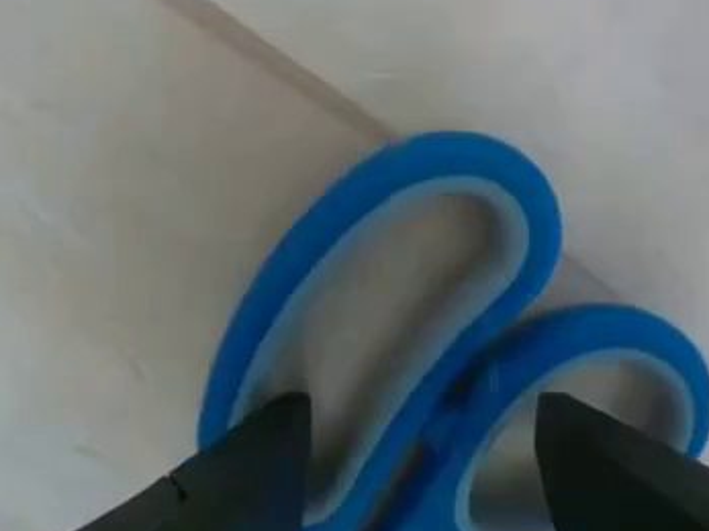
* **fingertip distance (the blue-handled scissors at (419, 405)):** 0.6 cm
